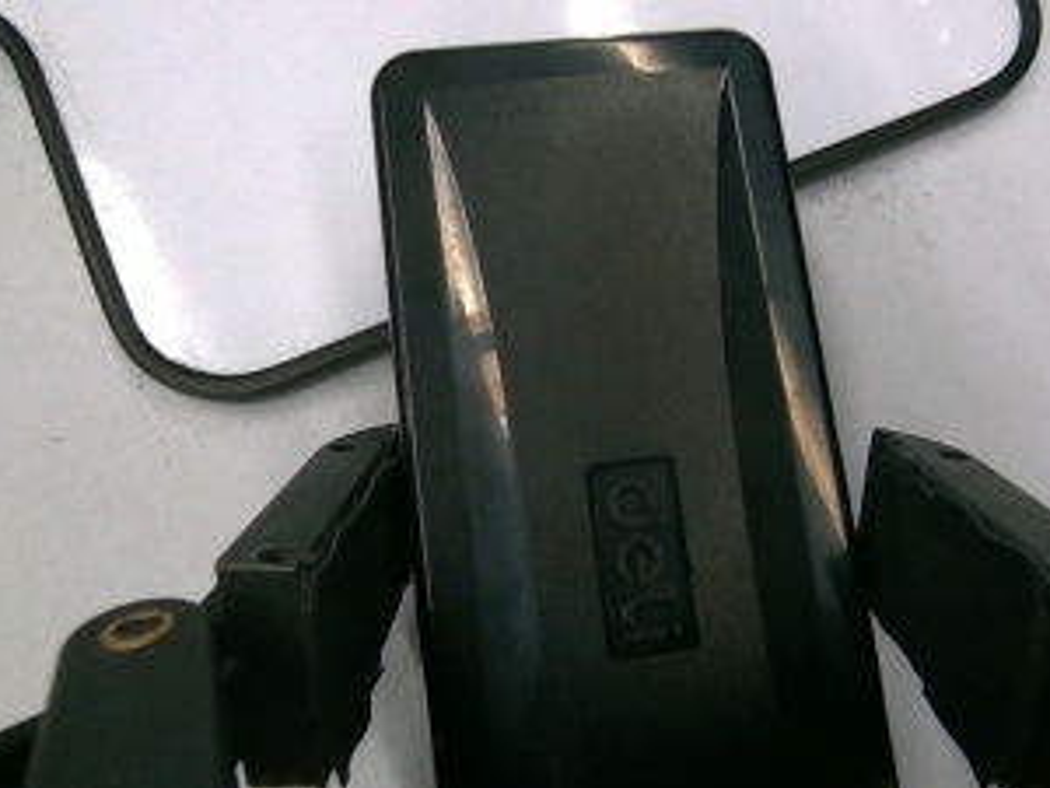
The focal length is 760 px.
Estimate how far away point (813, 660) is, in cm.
8.2
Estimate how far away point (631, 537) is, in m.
0.08
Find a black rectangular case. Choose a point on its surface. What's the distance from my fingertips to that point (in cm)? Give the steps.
Where the fingertips would meet: at (618, 464), depth ≈ 11.2 cm
Black rectangular case: at (649, 646), depth ≈ 8.1 cm
Forward = object depth − fingertip depth = 8.1 − 11.2 = -3.1 cm
Right of the fingertips ≈ 0.1 cm
Down from the fingertips ≈ 1.7 cm
Straight-line distance = √(forward² + right² + down²) = √((-3.1)² + 0.1² + 1.7²) = 3.5 cm
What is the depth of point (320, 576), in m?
0.07
